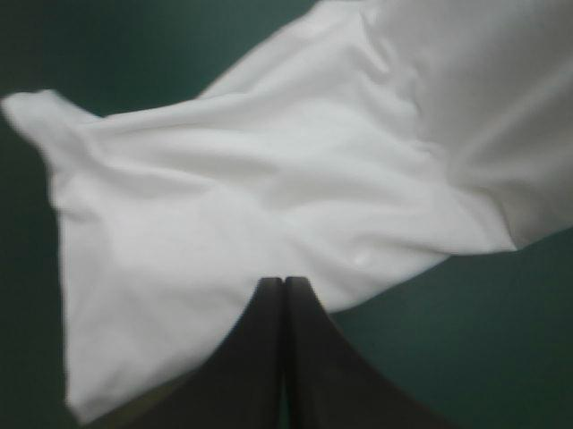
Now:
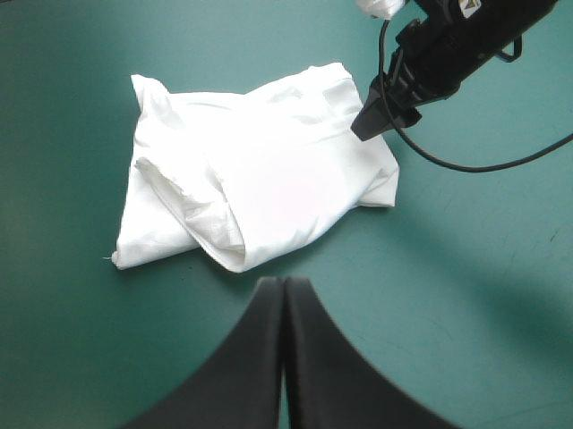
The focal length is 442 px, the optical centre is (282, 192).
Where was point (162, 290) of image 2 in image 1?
out of view
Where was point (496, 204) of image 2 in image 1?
out of view
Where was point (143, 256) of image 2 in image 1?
[113, 402]
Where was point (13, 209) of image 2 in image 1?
out of view
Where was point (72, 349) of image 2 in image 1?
out of view
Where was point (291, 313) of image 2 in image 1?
on the gripper
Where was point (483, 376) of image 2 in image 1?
out of view
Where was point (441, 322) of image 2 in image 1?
out of view
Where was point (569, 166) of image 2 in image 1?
out of view
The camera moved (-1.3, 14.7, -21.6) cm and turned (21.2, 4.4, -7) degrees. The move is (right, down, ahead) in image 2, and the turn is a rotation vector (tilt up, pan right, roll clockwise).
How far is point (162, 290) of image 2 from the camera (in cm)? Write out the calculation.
In image 1: out of view, so can't triangulate
Estimated depth ≈ 42.8 cm
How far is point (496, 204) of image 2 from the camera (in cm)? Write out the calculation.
In image 1: out of view, so can't triangulate
Estimated depth ≈ 48.2 cm
